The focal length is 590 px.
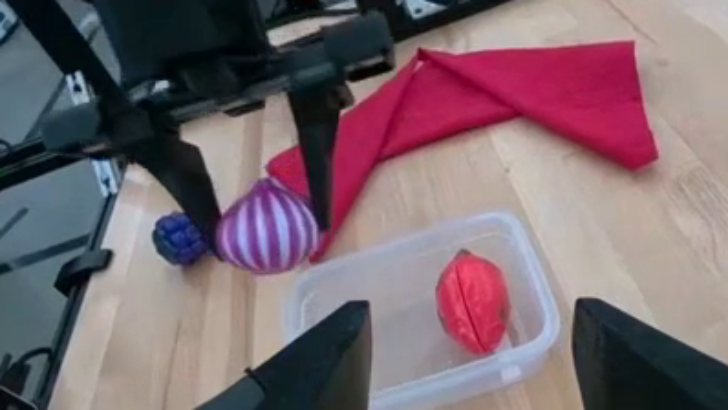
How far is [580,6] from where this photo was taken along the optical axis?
666 mm

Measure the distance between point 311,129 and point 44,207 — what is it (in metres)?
2.75

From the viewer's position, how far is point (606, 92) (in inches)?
20.34

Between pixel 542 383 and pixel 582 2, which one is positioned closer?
pixel 542 383

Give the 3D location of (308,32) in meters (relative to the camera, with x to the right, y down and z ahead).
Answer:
(-0.076, -0.244, 0.843)

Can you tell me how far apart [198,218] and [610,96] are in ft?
1.25

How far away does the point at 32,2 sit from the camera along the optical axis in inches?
26.63

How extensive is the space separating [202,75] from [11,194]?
3.06 m

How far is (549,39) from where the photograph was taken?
638 millimetres

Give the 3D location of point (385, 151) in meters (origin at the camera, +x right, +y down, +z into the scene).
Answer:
(0.022, -0.053, 0.579)

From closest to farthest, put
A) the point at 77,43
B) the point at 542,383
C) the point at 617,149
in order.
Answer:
1. the point at 542,383
2. the point at 617,149
3. the point at 77,43

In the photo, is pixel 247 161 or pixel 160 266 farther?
pixel 247 161

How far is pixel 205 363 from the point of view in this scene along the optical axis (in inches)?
18.42

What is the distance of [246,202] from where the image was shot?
305 mm

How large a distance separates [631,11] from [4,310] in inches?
91.78

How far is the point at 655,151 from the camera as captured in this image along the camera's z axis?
1.429 ft

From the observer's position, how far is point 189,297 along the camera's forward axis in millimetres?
534

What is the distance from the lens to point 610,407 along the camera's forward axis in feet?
0.28

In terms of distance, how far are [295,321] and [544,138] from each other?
27.4 cm

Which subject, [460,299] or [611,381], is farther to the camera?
[460,299]

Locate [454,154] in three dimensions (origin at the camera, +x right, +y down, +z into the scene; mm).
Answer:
(86, -47, 548)

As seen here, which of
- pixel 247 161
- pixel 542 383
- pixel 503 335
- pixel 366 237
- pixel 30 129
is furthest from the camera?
pixel 30 129

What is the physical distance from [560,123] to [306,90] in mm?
287
